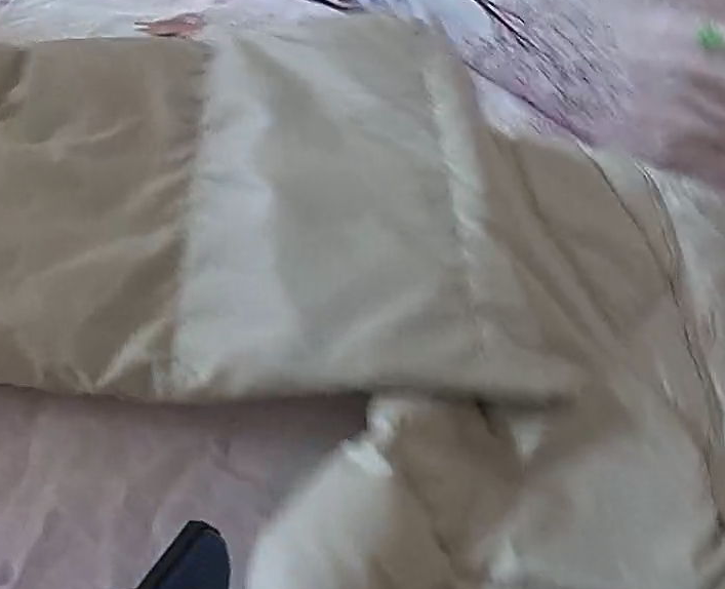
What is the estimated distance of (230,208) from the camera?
222mm

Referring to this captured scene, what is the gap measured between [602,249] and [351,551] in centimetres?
22.1

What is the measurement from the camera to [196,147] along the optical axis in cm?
24.7

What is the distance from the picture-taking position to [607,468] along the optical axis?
0.20m

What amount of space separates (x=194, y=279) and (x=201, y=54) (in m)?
0.13

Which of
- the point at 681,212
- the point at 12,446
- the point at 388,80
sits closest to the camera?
the point at 12,446

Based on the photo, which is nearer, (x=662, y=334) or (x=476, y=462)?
(x=476, y=462)

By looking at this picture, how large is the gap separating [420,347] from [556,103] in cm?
30.8

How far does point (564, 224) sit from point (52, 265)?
0.24 m

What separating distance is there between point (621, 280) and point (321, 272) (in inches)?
6.67

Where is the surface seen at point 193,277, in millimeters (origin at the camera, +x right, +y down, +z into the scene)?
(-59, -6, 212)

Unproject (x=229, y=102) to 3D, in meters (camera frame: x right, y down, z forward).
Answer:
(-0.059, -0.081, 0.256)

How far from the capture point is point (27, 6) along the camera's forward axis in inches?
13.23

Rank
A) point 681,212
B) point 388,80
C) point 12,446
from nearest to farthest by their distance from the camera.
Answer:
point 12,446 → point 388,80 → point 681,212

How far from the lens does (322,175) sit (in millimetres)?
226

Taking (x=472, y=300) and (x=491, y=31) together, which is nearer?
(x=472, y=300)

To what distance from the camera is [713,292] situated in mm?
326

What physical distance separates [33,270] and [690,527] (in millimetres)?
241

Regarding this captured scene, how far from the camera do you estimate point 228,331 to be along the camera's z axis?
0.649 feet

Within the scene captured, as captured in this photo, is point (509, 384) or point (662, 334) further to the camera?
point (662, 334)

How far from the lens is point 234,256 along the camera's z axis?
0.21 metres

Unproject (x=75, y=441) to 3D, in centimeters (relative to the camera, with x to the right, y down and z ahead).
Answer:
(-9.5, 4.5, 18.7)

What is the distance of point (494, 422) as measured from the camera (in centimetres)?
19.4
